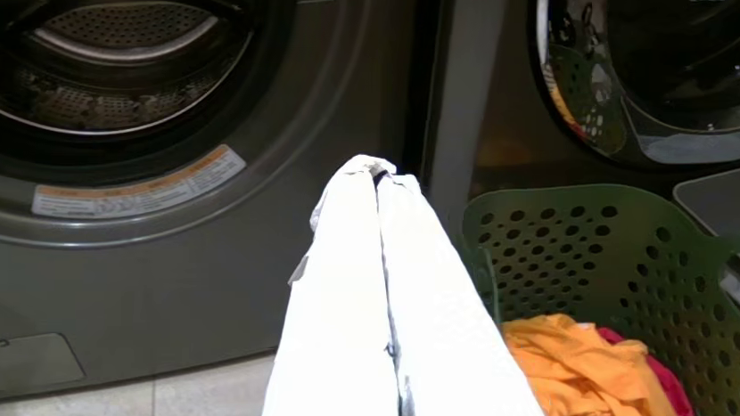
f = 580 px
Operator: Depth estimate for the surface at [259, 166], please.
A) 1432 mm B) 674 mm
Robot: B
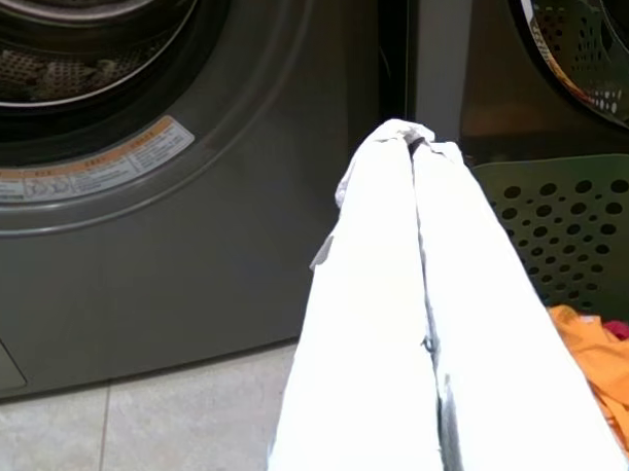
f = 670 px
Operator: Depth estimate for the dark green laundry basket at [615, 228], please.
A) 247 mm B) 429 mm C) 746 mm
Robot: C
